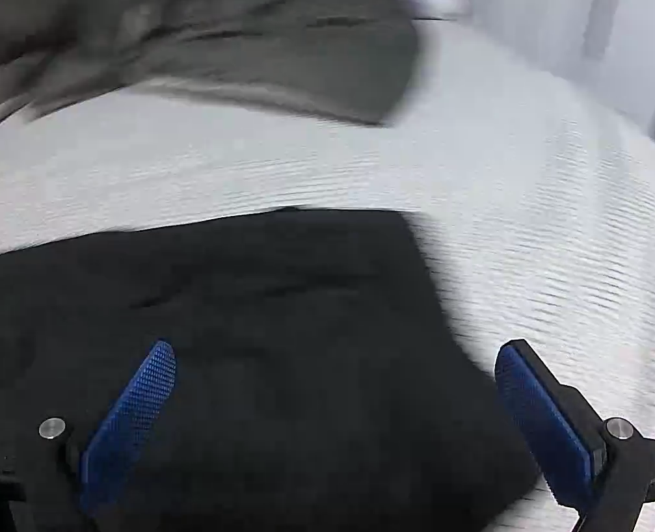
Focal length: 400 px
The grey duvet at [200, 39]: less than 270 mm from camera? No.
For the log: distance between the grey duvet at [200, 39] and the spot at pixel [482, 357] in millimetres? 702 mm.
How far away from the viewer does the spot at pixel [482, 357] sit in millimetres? 271 mm.
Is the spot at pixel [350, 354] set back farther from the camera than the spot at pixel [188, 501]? Yes.
